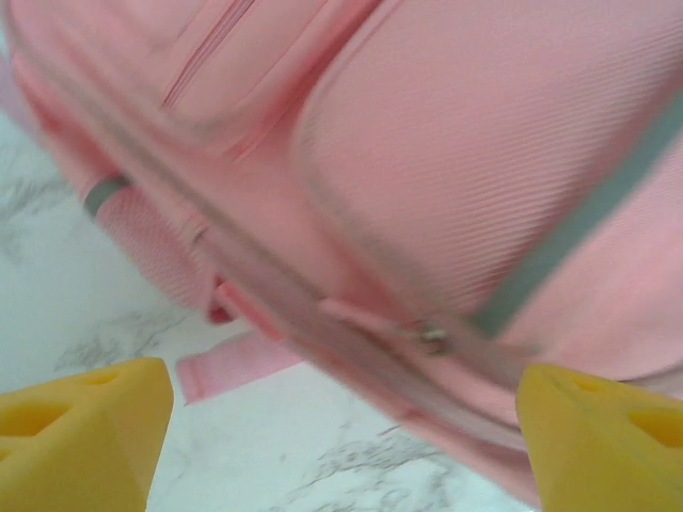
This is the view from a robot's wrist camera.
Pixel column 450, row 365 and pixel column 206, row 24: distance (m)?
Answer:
0.147 m.
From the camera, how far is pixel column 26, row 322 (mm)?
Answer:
285 mm.
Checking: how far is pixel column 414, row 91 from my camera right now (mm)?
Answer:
131 mm.
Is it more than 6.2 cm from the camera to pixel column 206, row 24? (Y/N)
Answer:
Y.
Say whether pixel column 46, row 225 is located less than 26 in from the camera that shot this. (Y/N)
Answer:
Y.
